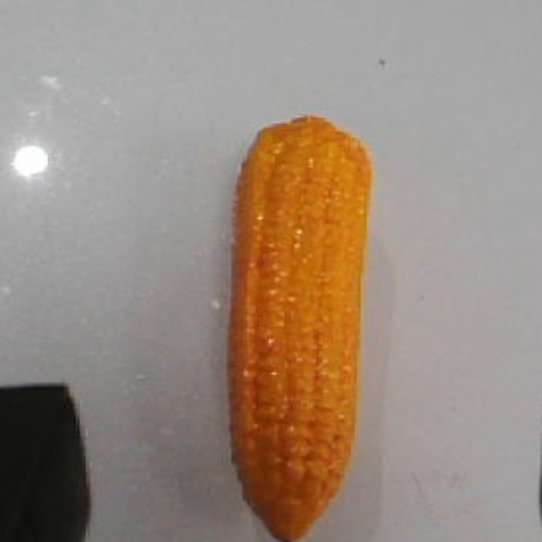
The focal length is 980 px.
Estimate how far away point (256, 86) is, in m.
0.388
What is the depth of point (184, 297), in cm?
34.2
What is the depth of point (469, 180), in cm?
37.2
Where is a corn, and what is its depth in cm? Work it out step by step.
Pixel: (303, 188)
Edges: (282, 541), (307, 119)
Size in pixels = √((307 - 282)² + (541 - 119)²) = 423 px
Physical size ≈ 13.4 cm
Distance from the camera = focal length × physical size / size in pixels = 980 × 13.4 / 423 = 31.0 cm
